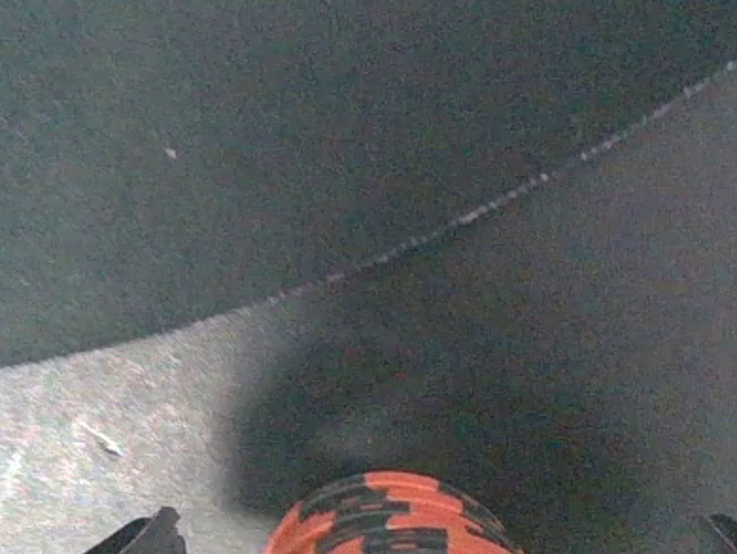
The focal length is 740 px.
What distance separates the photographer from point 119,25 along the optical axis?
0.307 feet

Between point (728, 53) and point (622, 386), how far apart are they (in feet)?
0.146

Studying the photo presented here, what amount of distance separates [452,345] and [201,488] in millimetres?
43

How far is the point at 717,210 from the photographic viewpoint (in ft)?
0.304

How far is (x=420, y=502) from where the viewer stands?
9.7 centimetres

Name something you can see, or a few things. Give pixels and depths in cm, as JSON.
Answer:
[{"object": "mat", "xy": [382, 70], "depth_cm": 9.2}]

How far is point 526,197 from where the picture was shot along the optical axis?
0.095 metres

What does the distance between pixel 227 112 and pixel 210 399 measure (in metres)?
0.040

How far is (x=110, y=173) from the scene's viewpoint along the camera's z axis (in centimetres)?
9.8

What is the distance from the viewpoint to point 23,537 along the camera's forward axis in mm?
113

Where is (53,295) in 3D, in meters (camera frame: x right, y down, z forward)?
(-0.043, 0.003, 0.102)

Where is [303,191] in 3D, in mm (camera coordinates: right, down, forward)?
(-8, -11, 96)

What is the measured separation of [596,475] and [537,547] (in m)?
0.014

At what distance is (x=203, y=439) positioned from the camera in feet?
0.350

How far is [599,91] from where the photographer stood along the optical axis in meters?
0.090
